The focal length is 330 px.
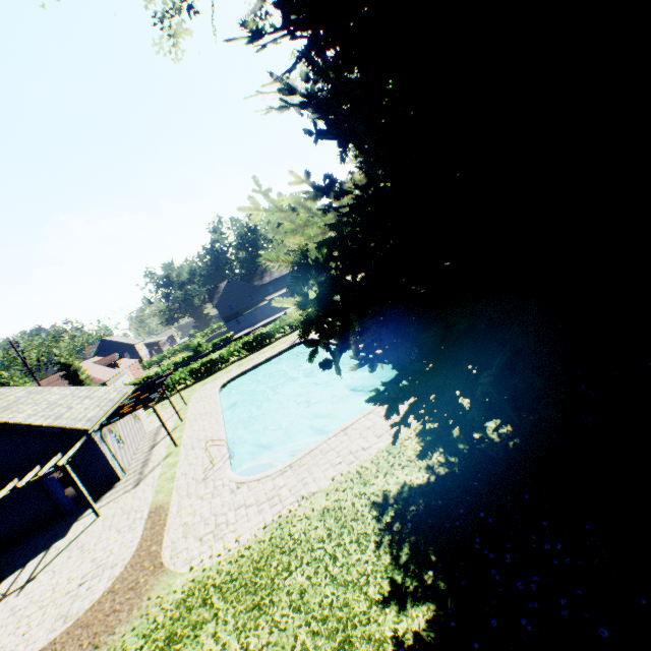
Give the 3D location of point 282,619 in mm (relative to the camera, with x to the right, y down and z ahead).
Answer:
(-904, 6156, 6805)

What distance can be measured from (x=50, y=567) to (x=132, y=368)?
6254cm

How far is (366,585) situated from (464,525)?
2.38 meters

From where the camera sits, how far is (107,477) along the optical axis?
18.0 m

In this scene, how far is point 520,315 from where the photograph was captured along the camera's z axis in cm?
478

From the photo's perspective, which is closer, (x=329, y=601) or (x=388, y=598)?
(x=388, y=598)

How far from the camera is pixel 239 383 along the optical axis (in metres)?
31.0

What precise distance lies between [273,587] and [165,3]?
1262cm

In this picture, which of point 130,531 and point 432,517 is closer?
point 432,517

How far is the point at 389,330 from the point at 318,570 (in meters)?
6.01

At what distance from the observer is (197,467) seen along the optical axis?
50.9ft

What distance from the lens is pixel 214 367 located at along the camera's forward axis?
37.5 meters

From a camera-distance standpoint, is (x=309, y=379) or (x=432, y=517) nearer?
(x=432, y=517)

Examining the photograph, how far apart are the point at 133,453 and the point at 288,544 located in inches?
688

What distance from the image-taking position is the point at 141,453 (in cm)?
2123

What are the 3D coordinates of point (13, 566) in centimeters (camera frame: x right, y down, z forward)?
(-1370, 1057, 1430)

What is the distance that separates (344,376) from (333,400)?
12.8 feet

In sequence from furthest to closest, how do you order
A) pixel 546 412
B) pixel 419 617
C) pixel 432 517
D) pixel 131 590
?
pixel 131 590 > pixel 546 412 > pixel 432 517 > pixel 419 617

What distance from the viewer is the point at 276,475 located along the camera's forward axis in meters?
12.0

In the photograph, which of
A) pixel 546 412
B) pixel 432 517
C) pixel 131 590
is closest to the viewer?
pixel 432 517

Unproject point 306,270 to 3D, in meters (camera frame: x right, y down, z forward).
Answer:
(-0.29, -0.85, 4.98)

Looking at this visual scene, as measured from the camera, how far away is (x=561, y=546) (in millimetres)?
5828

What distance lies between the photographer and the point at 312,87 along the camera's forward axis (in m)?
7.29
